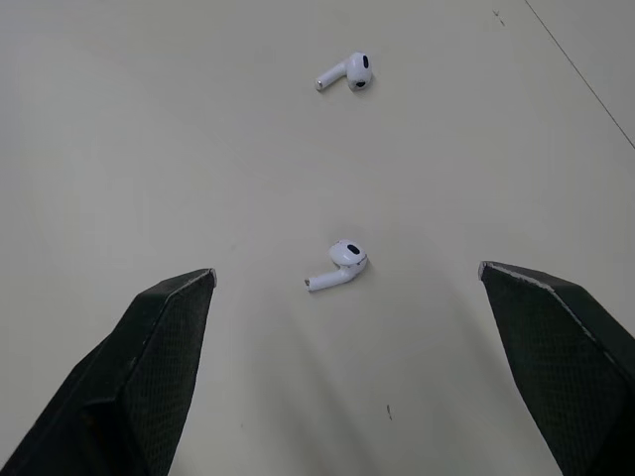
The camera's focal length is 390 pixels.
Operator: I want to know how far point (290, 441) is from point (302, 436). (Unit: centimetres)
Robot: 0.5 cm.
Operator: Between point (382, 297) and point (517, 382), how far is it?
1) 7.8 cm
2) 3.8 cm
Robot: 1) 7.8 cm
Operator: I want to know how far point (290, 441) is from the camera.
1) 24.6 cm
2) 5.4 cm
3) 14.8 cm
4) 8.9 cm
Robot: 3) 14.8 cm
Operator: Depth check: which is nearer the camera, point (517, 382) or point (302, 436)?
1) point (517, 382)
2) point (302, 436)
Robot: 1) point (517, 382)
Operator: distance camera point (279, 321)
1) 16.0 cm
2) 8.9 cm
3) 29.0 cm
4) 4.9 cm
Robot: 1) 16.0 cm
